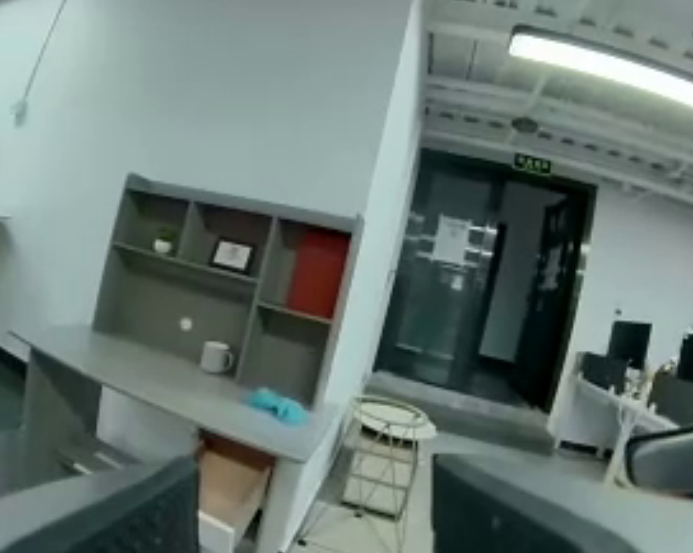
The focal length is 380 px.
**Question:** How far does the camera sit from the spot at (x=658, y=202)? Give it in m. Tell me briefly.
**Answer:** The spot at (x=658, y=202) has a depth from the camera of 3.47 meters.

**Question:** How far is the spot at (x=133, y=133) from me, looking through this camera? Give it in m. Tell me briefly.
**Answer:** The spot at (x=133, y=133) sits 1.44 meters from the camera.

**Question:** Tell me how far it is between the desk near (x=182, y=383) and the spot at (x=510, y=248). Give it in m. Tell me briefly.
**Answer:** The 3D distance between the desk near (x=182, y=383) and the spot at (x=510, y=248) comes to 3.85 meters.

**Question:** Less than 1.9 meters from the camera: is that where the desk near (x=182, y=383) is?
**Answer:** yep

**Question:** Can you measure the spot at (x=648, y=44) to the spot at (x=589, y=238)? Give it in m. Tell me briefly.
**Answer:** The distance separating the spot at (x=648, y=44) and the spot at (x=589, y=238) is roughly 2.13 meters.

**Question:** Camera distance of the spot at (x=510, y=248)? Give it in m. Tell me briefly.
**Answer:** The camera sees the spot at (x=510, y=248) at a depth of 4.08 meters.

